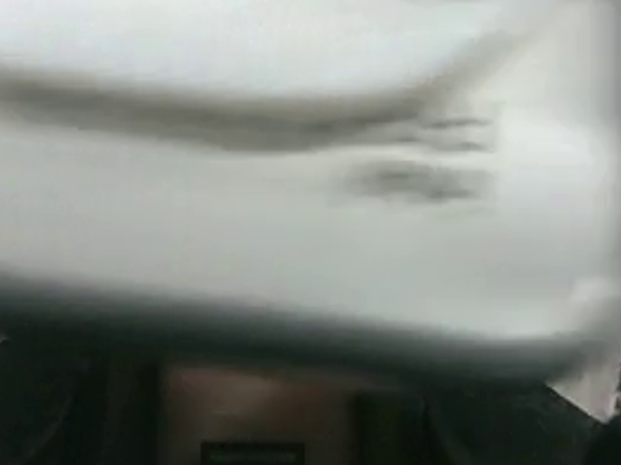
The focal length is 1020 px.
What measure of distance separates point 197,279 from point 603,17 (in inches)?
0.87

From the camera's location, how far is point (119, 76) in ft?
0.15

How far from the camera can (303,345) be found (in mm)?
48

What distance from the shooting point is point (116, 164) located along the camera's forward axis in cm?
4.6

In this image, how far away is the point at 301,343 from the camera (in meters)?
0.05

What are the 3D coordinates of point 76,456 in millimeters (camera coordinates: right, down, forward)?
(-18, 17, 77)

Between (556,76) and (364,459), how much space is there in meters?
0.06

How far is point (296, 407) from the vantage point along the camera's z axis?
123 mm

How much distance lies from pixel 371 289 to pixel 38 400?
4.9cm

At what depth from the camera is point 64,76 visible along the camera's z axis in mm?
45

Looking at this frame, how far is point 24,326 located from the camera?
0.05 meters

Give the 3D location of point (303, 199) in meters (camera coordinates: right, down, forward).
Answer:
(0.000, -0.002, 0.046)

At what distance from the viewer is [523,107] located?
0.152 feet

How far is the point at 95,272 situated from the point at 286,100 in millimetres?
12

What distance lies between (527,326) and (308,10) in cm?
1.7

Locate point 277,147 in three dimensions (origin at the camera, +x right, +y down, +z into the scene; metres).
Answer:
(-0.002, -0.004, 0.046)

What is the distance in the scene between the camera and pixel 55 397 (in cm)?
8.7
